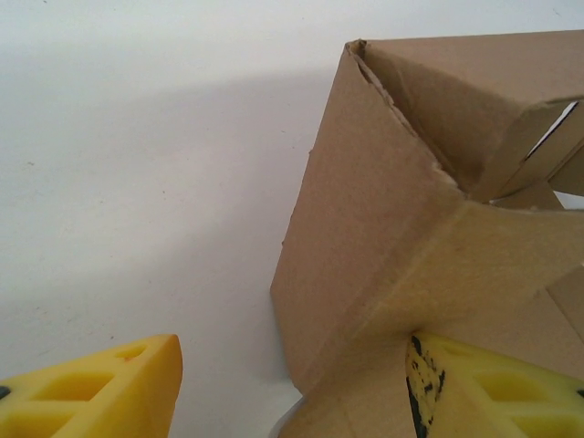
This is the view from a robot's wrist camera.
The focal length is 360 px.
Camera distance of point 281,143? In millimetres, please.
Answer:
about 184 millimetres
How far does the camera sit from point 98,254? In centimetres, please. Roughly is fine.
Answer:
about 13 centimetres
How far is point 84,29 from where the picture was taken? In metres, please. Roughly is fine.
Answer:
about 0.18 metres
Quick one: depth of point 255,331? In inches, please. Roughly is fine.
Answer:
about 5 inches
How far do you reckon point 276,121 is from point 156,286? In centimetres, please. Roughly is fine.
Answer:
about 10 centimetres
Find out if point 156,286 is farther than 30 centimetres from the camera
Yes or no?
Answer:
no
